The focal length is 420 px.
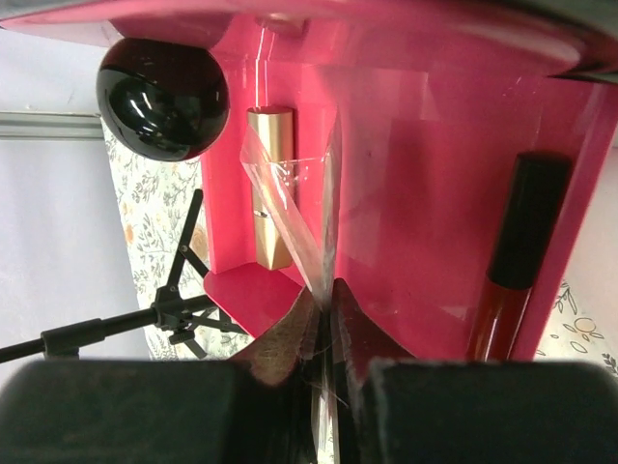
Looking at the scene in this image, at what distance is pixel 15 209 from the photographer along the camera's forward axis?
60.7 centimetres

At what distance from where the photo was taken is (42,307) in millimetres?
599

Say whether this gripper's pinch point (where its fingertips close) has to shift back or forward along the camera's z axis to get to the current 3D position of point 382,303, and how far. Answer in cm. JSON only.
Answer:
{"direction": "forward", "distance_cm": 3.0}

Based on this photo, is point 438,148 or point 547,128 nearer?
point 547,128

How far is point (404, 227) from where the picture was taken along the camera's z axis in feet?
0.52

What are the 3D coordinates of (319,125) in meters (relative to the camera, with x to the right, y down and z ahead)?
(0.005, -0.046, 0.180)

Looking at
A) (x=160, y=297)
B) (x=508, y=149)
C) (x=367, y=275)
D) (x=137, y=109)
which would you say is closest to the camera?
(x=137, y=109)

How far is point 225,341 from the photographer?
1.417ft

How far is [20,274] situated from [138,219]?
0.598 ft

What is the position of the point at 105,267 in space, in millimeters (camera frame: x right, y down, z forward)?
(-314, 55, 659)

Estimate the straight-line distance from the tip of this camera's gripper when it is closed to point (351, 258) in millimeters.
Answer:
41

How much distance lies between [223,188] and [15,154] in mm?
562

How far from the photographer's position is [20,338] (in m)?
0.58

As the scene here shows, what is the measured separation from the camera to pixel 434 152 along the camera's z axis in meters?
0.14

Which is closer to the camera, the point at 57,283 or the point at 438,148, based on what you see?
the point at 438,148

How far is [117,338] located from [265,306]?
519 mm

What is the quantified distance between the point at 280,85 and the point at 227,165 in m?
0.05

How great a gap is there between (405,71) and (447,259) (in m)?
0.07

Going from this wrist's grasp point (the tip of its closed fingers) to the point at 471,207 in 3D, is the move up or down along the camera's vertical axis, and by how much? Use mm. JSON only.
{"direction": "up", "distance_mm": 28}

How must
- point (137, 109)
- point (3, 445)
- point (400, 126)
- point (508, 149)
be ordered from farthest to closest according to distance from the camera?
point (400, 126)
point (508, 149)
point (137, 109)
point (3, 445)

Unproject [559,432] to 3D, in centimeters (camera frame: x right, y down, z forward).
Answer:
(1.8, 1.4, 2.9)

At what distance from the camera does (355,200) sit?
0.18m

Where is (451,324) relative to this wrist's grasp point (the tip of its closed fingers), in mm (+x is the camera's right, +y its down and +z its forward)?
(47, 15, 5)

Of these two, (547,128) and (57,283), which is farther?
(57,283)

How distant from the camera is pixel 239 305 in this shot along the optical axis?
8.36 inches

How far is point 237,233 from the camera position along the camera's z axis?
231 mm
